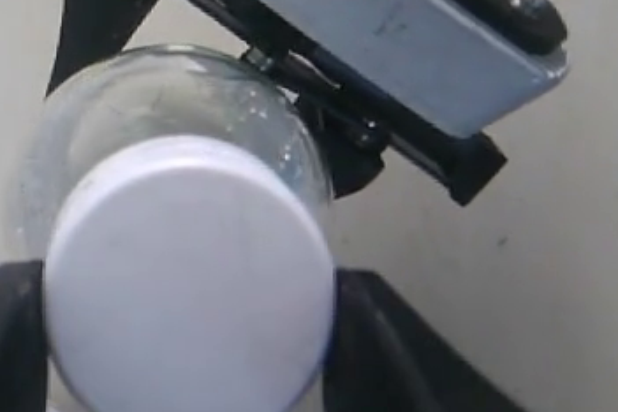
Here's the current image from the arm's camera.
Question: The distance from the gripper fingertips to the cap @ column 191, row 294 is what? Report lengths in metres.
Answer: Right now, the cap @ column 191, row 294 is 0.012 m from the gripper tips.

